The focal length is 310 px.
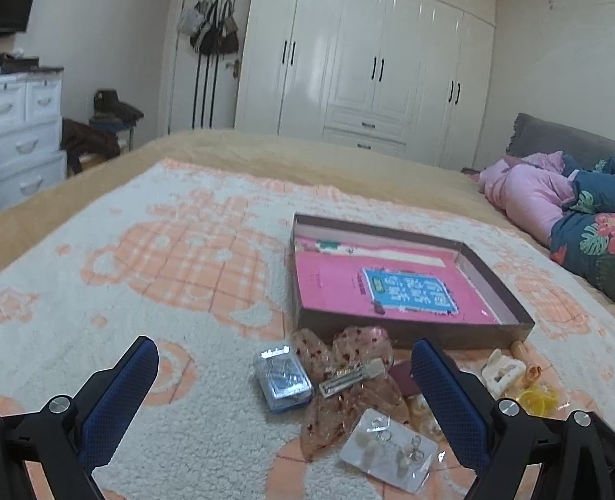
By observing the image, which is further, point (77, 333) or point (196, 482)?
point (77, 333)

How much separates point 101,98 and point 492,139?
11.064 ft

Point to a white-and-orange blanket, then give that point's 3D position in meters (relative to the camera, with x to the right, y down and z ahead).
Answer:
(132, 288), at (-0.181, 0.040, 0.285)

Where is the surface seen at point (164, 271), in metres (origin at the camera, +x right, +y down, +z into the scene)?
(-0.162, 0.024, 0.326)

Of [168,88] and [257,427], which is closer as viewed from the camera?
[257,427]

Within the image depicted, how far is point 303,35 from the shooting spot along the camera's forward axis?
2.242 m

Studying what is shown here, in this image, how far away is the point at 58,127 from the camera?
3.511 feet

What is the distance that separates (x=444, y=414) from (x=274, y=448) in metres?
0.135

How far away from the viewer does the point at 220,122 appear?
9.901 feet

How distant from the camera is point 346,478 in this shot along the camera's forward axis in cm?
15.6

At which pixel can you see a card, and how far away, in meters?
(389, 452), 0.166 meters

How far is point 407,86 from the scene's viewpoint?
8.088ft

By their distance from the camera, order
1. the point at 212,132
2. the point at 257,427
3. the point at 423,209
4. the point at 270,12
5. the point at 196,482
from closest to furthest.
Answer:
the point at 196,482 < the point at 257,427 < the point at 423,209 < the point at 212,132 < the point at 270,12

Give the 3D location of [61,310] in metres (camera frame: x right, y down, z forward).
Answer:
(-0.232, 0.057, 0.222)

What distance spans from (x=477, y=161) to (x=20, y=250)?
10.971ft

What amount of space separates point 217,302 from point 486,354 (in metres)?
0.303

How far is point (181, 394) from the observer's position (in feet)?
0.624

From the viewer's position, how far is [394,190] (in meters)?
0.905

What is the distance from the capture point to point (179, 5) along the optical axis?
2359mm
